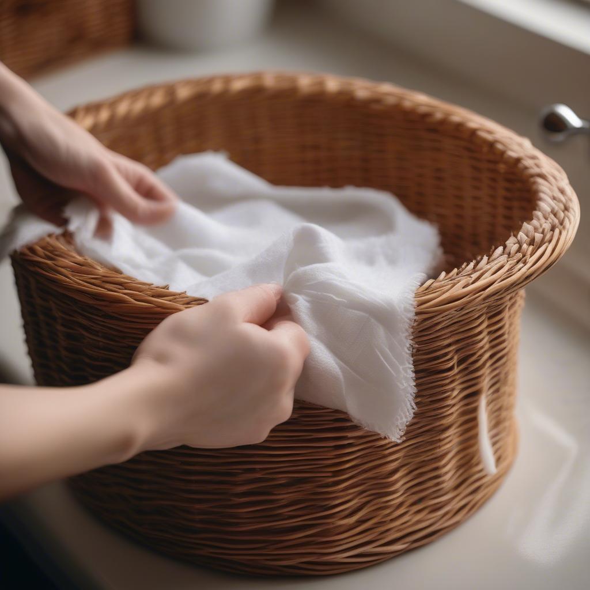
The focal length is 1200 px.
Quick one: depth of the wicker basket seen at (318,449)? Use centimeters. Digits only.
63.6

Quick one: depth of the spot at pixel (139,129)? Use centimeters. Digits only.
84.9

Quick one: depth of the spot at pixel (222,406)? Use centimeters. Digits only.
56.6

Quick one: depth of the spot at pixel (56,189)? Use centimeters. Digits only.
75.2

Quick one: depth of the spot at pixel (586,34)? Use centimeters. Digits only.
94.7

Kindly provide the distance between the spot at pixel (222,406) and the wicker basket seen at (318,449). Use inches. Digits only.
3.5

